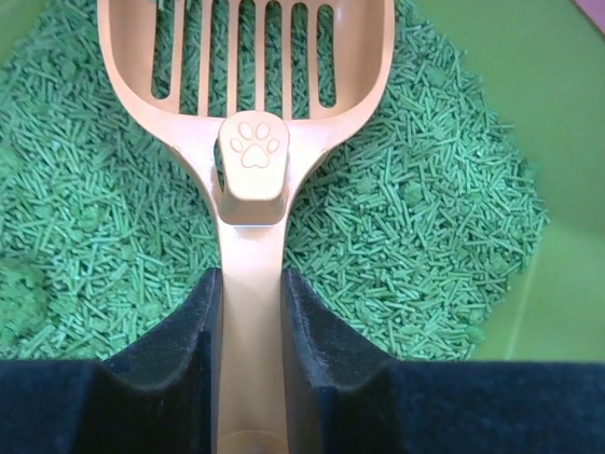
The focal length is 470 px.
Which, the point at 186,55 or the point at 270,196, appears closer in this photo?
the point at 270,196

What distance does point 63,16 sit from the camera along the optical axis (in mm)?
176

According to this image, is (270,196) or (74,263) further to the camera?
(74,263)

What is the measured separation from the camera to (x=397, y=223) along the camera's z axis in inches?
8.25

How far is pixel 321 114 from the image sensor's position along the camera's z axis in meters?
0.18

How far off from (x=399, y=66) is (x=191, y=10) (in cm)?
9.3

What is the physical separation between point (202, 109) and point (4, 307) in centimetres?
10.1

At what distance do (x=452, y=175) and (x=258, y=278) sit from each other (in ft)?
0.39

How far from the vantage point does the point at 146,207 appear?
0.19 m

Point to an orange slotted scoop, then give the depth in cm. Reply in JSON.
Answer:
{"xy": [246, 82], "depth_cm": 18.2}

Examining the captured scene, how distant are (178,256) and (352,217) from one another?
0.08 meters

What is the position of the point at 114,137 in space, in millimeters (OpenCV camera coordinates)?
(-78, -37, 189)

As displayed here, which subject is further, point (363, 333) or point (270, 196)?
point (363, 333)

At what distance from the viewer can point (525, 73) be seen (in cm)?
20.7

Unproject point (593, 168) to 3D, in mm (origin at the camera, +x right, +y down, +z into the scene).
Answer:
(122, -25, 208)

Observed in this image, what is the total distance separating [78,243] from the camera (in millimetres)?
182

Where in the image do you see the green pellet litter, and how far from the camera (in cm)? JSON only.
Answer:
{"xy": [64, 211], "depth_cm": 18.1}

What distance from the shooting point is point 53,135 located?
0.17 m

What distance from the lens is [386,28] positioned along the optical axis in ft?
0.55
